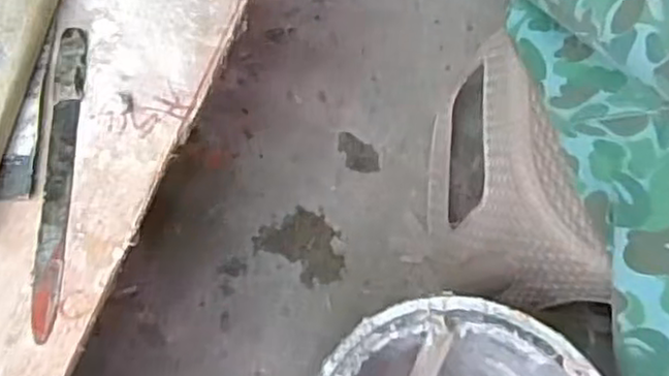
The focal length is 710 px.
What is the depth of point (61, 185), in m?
0.324
